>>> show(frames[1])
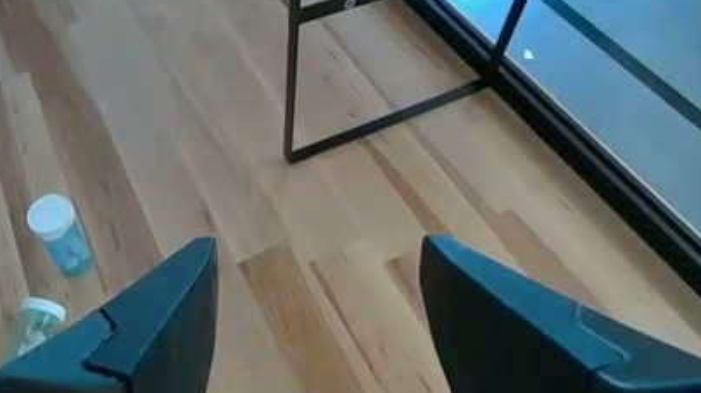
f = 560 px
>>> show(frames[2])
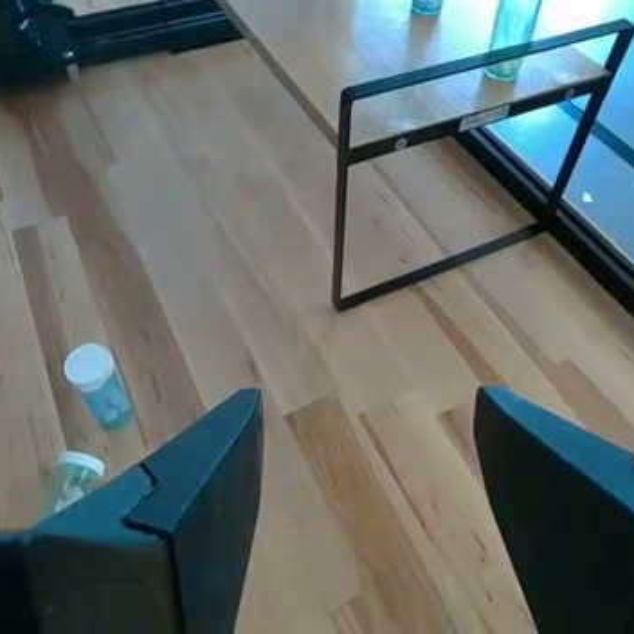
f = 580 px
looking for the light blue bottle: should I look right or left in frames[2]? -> Left.
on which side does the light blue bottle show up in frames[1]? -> Left.
